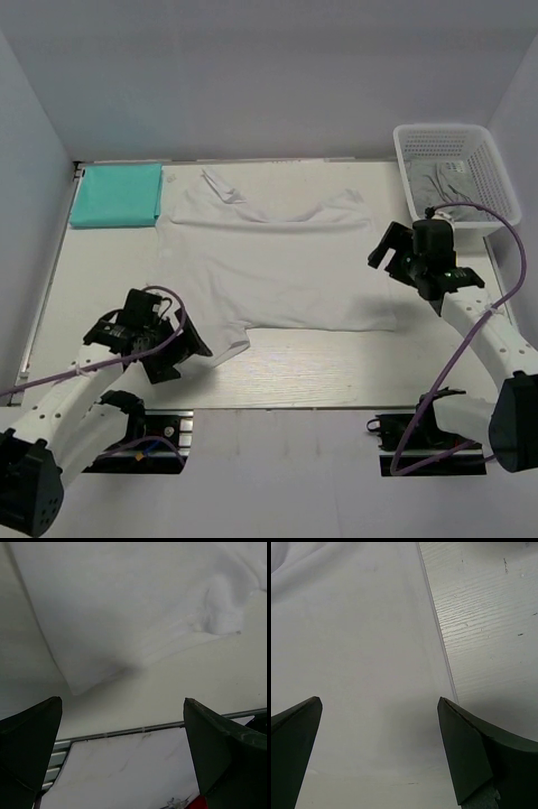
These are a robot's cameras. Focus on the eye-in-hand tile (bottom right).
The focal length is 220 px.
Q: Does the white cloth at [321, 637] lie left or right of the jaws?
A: left
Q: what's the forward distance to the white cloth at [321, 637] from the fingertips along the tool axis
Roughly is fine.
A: approx. 6 in
